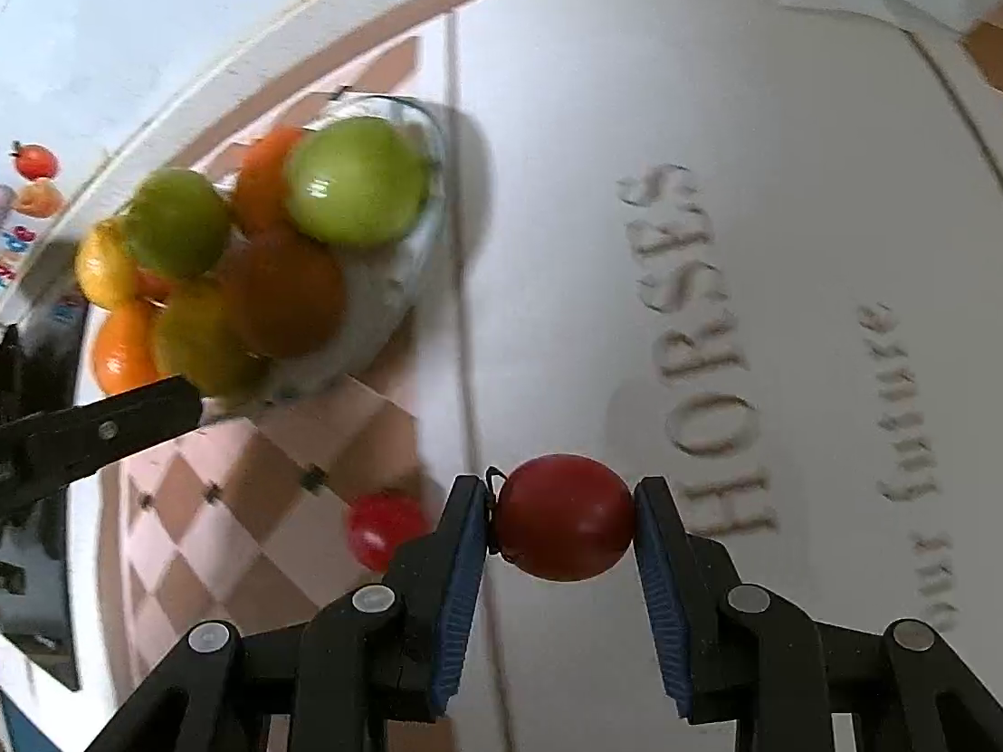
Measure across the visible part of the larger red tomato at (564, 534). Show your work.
Real size ~ 2.7 cm
Endpoints: (564, 454), (564, 580)
Size in pixels = 580 - 454 = 126 px
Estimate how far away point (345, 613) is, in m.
0.067
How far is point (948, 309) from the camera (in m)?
0.156
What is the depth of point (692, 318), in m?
0.189
